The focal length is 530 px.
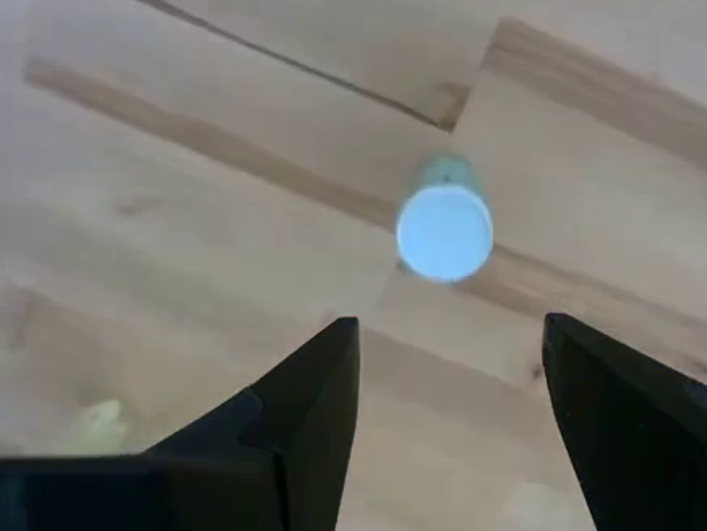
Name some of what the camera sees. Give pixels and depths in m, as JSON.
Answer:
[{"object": "round white cap", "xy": [445, 234], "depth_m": 0.139}]

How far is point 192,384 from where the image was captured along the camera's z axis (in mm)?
250

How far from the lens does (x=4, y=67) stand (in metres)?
0.211

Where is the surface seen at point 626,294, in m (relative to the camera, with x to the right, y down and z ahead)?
(0.108, 0.012, 0.198)

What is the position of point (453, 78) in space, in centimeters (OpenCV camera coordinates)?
(3.5, -6.6, 18.2)

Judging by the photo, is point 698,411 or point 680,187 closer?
point 698,411

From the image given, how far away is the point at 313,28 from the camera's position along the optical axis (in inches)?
7.28

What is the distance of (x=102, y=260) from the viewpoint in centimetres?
23.5

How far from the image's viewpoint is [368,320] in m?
0.222

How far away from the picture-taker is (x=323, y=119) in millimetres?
196

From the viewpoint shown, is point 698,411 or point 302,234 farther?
point 302,234

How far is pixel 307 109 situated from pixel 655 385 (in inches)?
6.17

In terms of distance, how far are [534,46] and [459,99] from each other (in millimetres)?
31

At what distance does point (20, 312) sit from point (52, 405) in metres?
0.049

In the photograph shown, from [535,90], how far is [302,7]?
3.38 inches

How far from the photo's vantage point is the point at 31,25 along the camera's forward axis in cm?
20.3

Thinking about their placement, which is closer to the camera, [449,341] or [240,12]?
[240,12]

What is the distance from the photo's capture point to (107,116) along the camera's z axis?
0.211 meters
